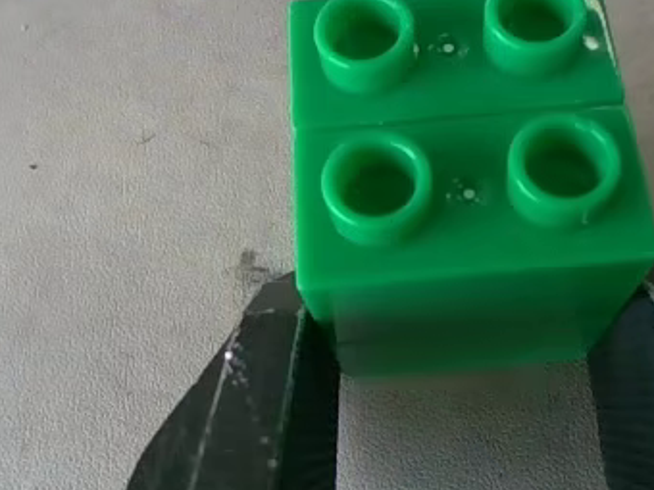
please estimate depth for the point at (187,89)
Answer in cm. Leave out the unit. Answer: 12.3
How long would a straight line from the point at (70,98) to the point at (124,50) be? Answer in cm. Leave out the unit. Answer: 1.2
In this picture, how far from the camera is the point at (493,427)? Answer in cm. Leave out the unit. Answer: 9.0
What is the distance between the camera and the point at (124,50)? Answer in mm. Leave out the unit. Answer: 127
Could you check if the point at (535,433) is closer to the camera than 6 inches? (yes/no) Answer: yes
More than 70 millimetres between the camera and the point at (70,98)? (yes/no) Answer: yes
